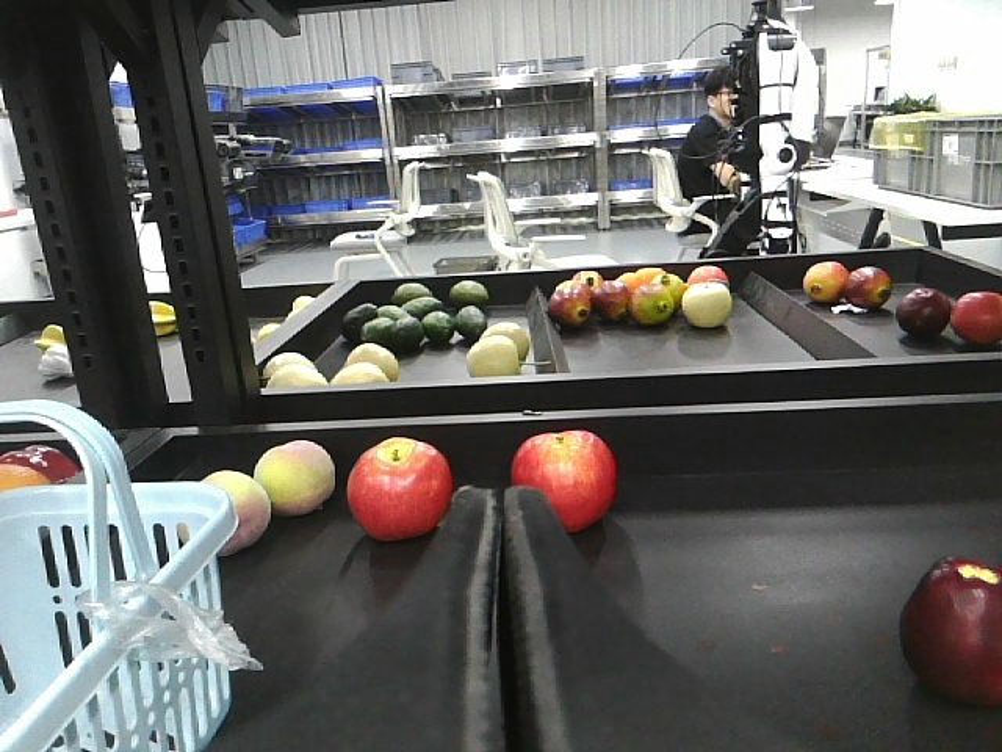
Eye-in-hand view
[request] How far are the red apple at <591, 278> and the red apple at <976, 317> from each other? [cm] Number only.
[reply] 64.1
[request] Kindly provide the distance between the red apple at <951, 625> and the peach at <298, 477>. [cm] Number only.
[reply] 56.1
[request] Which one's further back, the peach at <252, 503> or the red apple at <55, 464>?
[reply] red apple
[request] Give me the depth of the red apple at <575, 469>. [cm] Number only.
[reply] 69.2
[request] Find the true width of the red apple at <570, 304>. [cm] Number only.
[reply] 7.5
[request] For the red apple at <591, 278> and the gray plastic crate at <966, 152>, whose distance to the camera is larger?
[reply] gray plastic crate
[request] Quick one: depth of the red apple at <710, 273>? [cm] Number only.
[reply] 146.9
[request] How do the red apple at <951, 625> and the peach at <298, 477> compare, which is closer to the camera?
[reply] red apple
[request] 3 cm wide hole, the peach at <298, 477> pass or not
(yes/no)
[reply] No.
